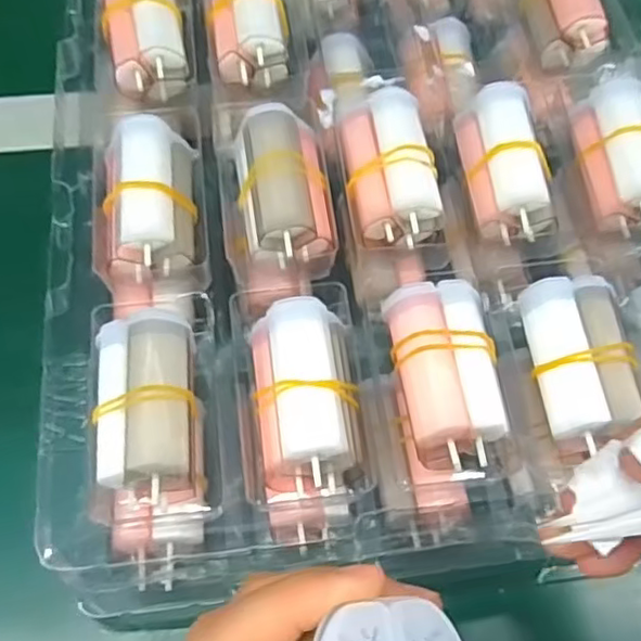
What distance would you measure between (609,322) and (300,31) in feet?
0.85

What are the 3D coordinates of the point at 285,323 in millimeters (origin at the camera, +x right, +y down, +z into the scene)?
(-13, 2, 247)

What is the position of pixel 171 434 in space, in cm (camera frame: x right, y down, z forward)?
(-5.1, 4.0, 22.8)

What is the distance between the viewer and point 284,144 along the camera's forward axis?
0.28m

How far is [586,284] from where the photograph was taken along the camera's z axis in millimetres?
254

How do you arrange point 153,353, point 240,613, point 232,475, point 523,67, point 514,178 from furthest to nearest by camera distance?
point 523,67, point 514,178, point 232,475, point 153,353, point 240,613

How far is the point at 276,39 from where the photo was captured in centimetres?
31.8

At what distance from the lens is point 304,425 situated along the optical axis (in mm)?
228

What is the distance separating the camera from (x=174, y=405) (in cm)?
23.1

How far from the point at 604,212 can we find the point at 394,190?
93 mm

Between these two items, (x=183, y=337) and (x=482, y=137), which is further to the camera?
(x=482, y=137)

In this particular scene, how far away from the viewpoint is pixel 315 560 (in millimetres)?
252

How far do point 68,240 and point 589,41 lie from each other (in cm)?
25.9

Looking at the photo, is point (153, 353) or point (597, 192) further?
point (597, 192)

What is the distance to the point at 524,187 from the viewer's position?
284 millimetres

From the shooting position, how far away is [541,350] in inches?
9.88

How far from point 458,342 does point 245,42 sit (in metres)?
0.17

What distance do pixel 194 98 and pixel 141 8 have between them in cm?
4.3

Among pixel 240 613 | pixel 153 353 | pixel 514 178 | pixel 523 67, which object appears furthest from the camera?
pixel 523 67

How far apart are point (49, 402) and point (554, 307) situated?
0.19m

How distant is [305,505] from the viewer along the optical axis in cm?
25.5

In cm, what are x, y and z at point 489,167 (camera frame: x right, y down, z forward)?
(7.1, -6.4, 29.0)
